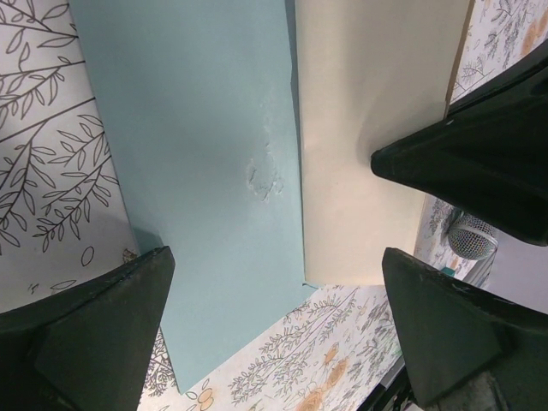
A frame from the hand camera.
Can you tell how far the spot at pixel (311, 380) is from the camera in cm? Digits only.
30.1
I'd like to know which is nearer the camera: the spot at pixel (241, 123) or the spot at pixel (358, 288).
spot at pixel (241, 123)
Tell me the distance from the viewpoint to the spot at pixel (125, 238). (Unit: cm) Digits only.
13.8
which is nearer, the spot at pixel (205, 106) or the spot at pixel (35, 167)
spot at pixel (35, 167)
please estimate depth for the spot at pixel (266, 86)
(Unit: cm) Digits only.
16.1
